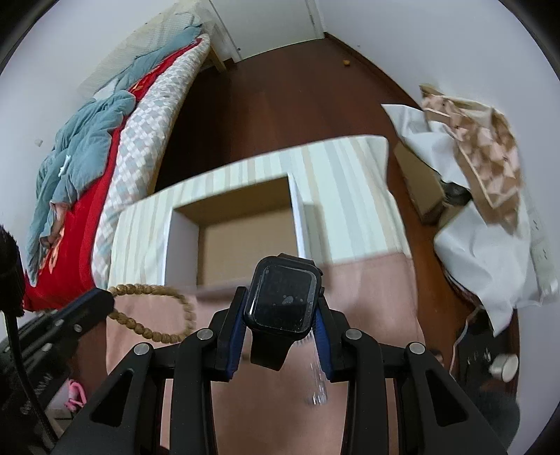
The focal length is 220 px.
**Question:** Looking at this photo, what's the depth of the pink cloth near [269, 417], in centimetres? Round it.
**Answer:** It's about 21 centimetres away.

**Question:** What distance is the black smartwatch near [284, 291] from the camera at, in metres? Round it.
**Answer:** Roughly 0.10 metres.

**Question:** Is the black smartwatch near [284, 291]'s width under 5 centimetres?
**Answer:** Yes

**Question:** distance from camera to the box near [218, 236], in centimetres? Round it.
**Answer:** It's about 33 centimetres away.

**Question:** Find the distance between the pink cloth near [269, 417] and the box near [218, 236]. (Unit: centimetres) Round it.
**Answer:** Approximately 28 centimetres.

